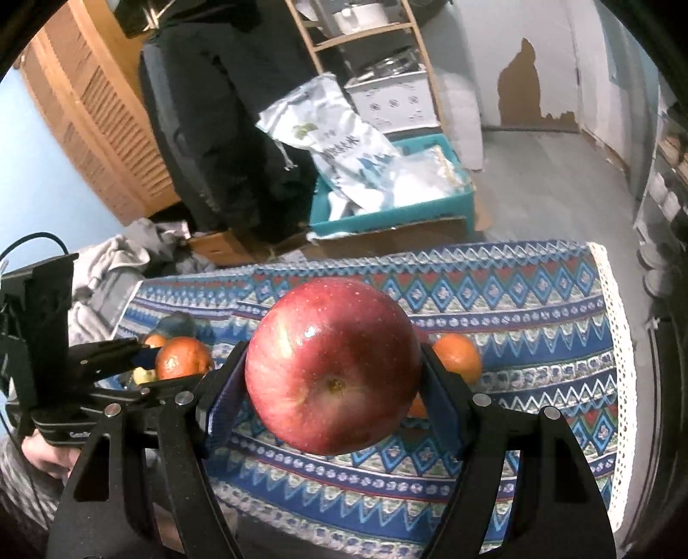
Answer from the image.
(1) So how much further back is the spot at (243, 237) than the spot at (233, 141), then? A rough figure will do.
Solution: 46 centimetres
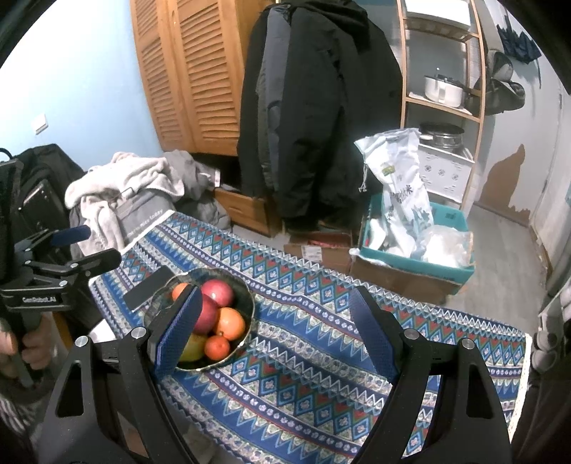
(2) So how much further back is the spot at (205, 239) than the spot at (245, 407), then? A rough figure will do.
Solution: 34 centimetres
